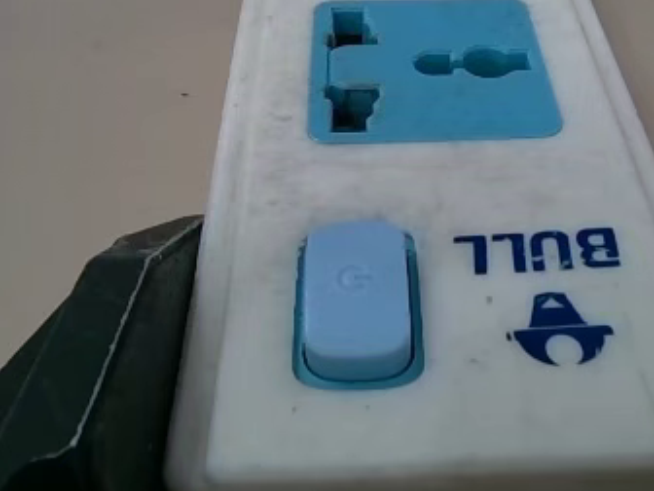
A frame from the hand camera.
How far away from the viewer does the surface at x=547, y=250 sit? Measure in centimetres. 8.1
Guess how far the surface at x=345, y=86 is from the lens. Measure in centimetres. 10.2
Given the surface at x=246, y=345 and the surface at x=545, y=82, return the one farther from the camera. surface at x=545, y=82
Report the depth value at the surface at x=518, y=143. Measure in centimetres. 9.2
